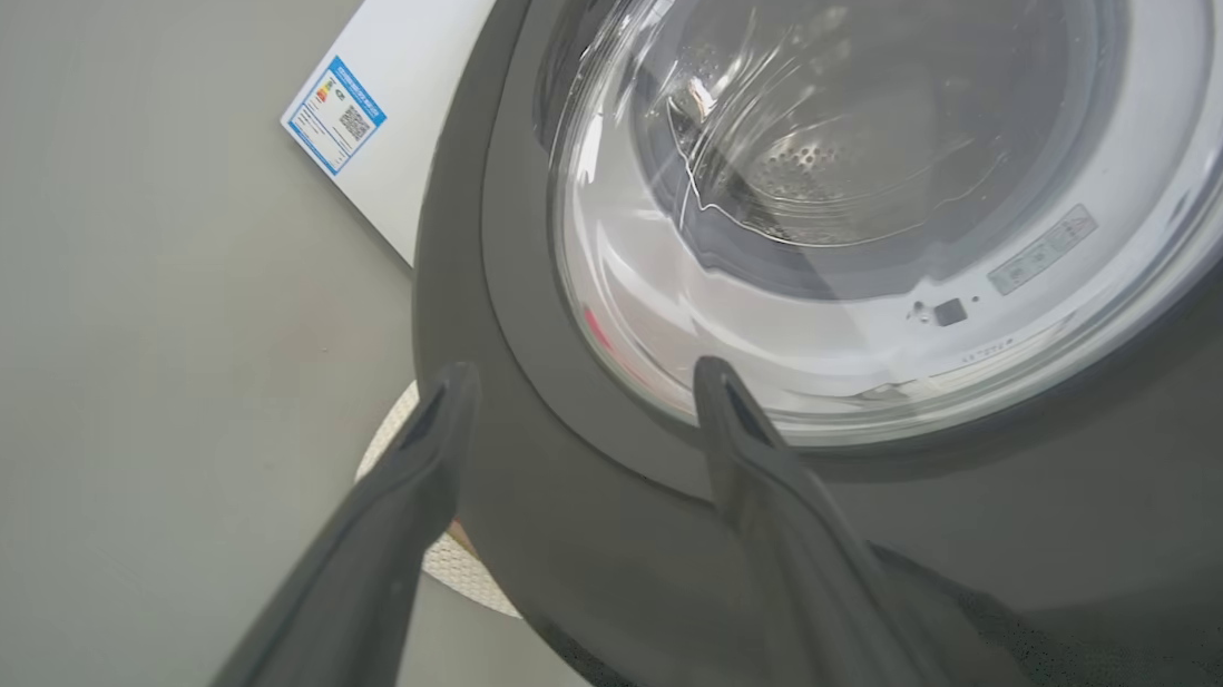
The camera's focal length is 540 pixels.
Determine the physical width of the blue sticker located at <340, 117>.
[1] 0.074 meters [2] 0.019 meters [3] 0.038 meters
1
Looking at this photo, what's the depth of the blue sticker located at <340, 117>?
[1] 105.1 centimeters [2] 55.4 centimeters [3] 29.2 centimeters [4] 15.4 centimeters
2
